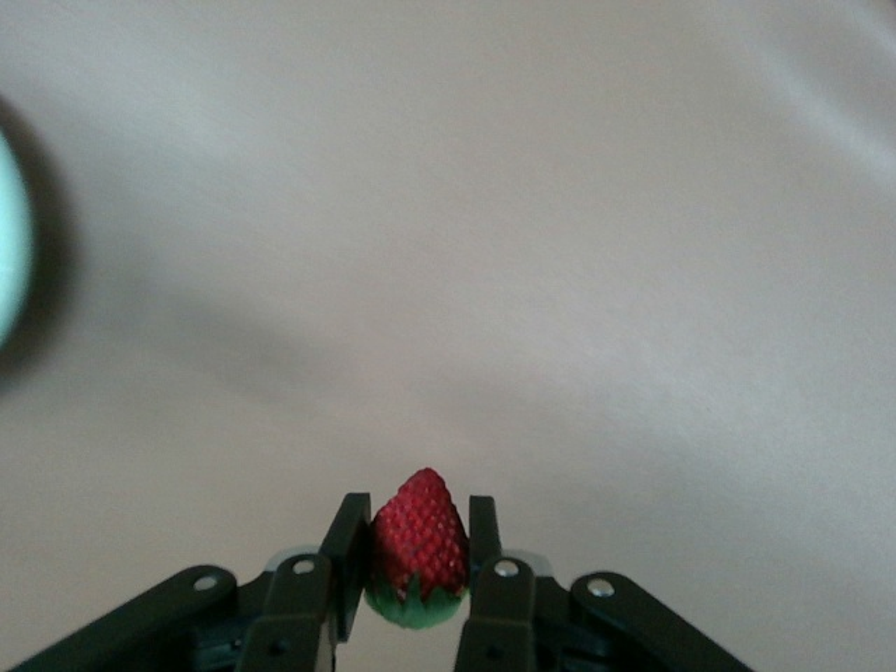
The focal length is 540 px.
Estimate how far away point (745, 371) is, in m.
0.318
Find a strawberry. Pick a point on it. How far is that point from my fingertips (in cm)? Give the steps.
Where the fingertips would meet: pixel (418, 547), depth: about 16.4 cm
Strawberry: pixel (416, 539), depth: about 13.6 cm
Ahead = object depth - fingertip depth = 13.6 - 16.4 = -2.8 cm
Right of the fingertips: about 0.1 cm
Down from the fingertips: about -1.3 cm
Straight-line distance = sqrt(ahead^2 + right^2 + down^2) = sqrt((-2.8)^2 + 0.1^2 + (-1.3)^2) = 3.1 cm
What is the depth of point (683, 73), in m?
0.295
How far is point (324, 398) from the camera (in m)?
0.299
